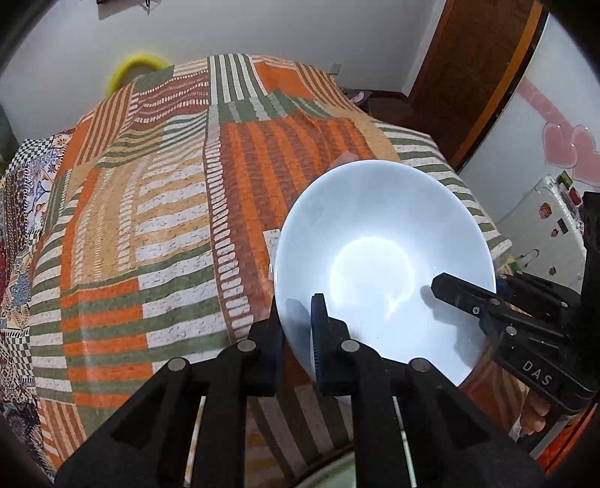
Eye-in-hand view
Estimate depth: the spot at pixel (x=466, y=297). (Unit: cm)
11.2 cm
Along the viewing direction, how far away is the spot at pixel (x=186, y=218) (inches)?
7.1 in
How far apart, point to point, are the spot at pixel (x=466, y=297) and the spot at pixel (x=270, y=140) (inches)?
8.8 in
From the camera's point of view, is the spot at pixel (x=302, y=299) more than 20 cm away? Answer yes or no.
no
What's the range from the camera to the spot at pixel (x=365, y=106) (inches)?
47.0 in
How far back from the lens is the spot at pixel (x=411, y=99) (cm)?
164.3 cm
